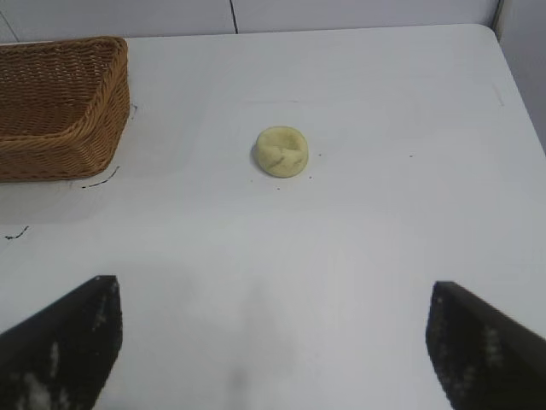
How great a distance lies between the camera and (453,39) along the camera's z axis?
2.150 feet

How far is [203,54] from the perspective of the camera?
0.679 meters

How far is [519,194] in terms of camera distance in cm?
45.2

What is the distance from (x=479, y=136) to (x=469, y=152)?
1.29 inches

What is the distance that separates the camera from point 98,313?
10.5cm

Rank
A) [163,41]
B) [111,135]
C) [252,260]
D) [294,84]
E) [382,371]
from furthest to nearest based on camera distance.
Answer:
[163,41]
[294,84]
[111,135]
[252,260]
[382,371]

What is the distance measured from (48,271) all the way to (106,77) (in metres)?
0.219

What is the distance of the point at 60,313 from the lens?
0.094 m

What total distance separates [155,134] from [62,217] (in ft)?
0.501

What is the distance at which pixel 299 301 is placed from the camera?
386 mm

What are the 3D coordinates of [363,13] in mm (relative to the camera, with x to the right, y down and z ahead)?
(133, -275, 665)

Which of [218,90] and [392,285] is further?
[218,90]

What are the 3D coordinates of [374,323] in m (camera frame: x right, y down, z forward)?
(0.082, 0.107, 0.367)

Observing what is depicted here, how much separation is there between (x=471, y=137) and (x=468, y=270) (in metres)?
0.188

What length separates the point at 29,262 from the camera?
43.5 cm

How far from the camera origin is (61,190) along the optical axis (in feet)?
1.650

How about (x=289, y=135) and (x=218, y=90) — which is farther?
(x=218, y=90)

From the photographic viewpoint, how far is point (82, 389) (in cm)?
10.0

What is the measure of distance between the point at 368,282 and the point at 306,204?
0.358ft

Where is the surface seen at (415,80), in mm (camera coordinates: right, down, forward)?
(189, -155, 595)

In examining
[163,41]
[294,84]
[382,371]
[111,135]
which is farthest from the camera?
[163,41]

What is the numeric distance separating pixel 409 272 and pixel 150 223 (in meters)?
0.264
